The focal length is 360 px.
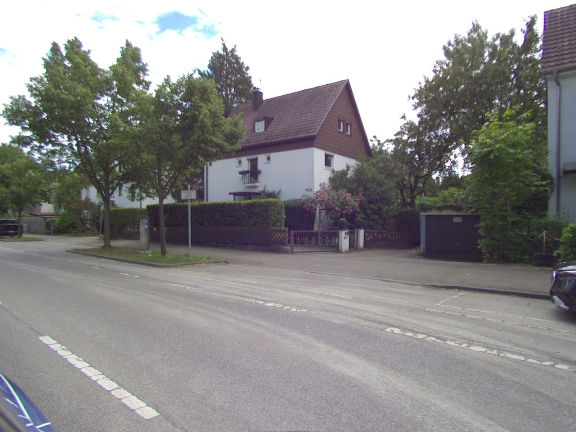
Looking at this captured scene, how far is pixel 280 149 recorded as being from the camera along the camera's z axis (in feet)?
76.5

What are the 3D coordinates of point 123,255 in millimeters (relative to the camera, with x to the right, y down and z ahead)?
(-7143, 1667, 15855)

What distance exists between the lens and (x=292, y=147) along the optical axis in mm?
22742

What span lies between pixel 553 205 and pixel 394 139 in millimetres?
15796

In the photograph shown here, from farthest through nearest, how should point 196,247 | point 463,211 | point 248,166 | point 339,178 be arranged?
1. point 248,166
2. point 339,178
3. point 196,247
4. point 463,211

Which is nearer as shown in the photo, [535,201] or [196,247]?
[535,201]

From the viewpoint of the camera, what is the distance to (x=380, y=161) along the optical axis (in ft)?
88.5

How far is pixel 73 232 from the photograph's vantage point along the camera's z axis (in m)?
35.3

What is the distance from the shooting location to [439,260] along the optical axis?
13104 mm

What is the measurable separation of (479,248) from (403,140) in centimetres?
1254

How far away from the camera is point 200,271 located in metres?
11.2

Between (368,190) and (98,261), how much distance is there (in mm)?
14780

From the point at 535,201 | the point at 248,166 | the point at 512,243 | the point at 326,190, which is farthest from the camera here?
the point at 248,166

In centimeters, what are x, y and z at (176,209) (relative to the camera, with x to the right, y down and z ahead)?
(-645, -35, 2103)

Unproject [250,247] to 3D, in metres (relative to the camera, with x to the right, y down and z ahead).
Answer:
(-1.75, 1.42, 16.65)

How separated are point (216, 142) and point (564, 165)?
1230 centimetres

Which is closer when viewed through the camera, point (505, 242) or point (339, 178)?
point (505, 242)

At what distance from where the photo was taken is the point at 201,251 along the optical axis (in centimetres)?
1724

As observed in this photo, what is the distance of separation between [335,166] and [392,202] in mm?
4564

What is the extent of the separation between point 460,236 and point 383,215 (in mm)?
6527

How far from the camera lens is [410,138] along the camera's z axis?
2589cm

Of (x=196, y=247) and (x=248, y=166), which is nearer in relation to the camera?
(x=196, y=247)

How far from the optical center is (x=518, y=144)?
1232 cm
